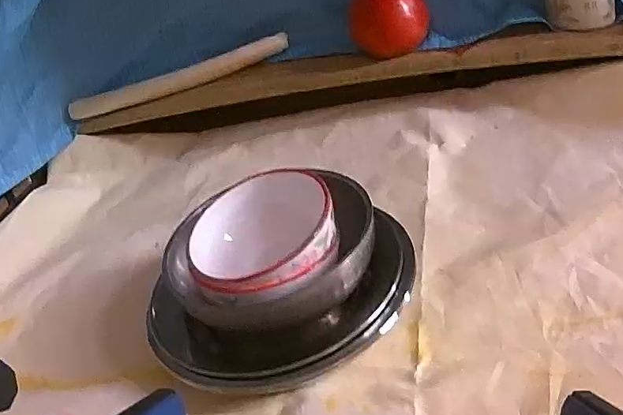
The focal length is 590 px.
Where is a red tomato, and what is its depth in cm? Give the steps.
Location: (390, 16)
Edge pixels: (348, 25), (428, 11)
Apparent span = sqrt((428 - 348)^2 + (25 - 11)^2) = 81 px
Actual span: about 6.9 cm
Depth = focal length * actual span / apparent span = 590 * 6.9 / 81 = 50.3 cm
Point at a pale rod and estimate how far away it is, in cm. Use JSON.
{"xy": [177, 78], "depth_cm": 53.0}
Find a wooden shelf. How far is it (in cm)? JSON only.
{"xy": [445, 54], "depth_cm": 48.0}
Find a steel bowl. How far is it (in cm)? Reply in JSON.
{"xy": [335, 275], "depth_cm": 29.8}
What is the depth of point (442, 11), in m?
0.51
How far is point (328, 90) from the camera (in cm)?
54.7
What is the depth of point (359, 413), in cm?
27.7
